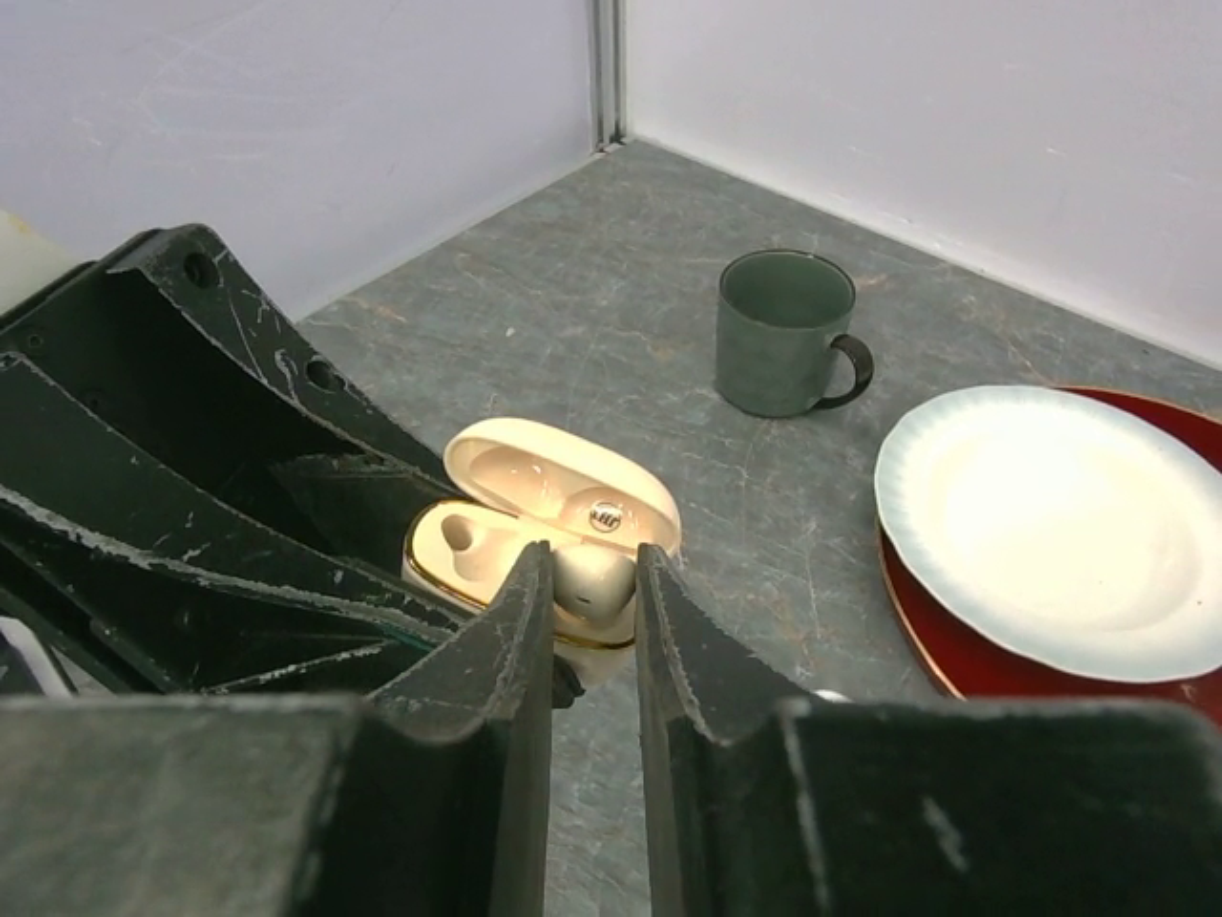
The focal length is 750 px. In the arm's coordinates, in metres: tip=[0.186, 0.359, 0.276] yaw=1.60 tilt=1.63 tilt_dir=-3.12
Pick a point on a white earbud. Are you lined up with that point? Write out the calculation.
White earbud: at (596, 577)
Going straight down, the gripper lands at: (624, 901)
Offset right in the picture ~ 0.000 m
Offset up in the picture ~ -0.001 m
Picture right, in the arm's axes = (cos(yaw), sin(yaw)) = (cos(1.60), sin(1.60)) = (-0.029, 1.000)
Picture up, in the arm's axes = (-sin(yaw), cos(yaw)) = (-1.000, -0.029)
Move = offset right * picture right + offset up * picture up = 0.000 * (-0.029, 1.000) + (-0.001) * (-1.000, -0.029) = (0.001, 0.000) m
Target = tip + move = (0.186, 0.359) + (0.001, 0.000) = (0.187, 0.359) m
Distance to move = sqrt(0.001**2 + 0.000**2) = 0.001 m
Lined up (within 0.02 m)? 0.001 < 0.02, so yes
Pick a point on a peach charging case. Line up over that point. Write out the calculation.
Peach charging case: at (541, 482)
Going straight down, the gripper lands at: (624, 901)
Offset right in the picture ~ -0.011 m
Offset up in the picture ~ 0.019 m
Picture right, in the arm's axes = (cos(yaw), sin(yaw)) = (cos(1.60), sin(1.60)) = (-0.029, 1.000)
Picture up, in the arm's axes = (-sin(yaw), cos(yaw)) = (-1.000, -0.029)
Move = offset right * picture right + offset up * picture up = -0.011 * (-0.029, 1.000) + 0.019 * (-1.000, -0.029) = (-0.019, -0.012) m
Target = tip + move = (0.186, 0.359) + (-0.019, -0.012) = (0.167, 0.347) m
Distance to move = sqrt((-0.019)**2 + (-0.012)**2) = 0.022 m
Lined up already (within 0.02 m)? 0.022 >= 0.02, so no
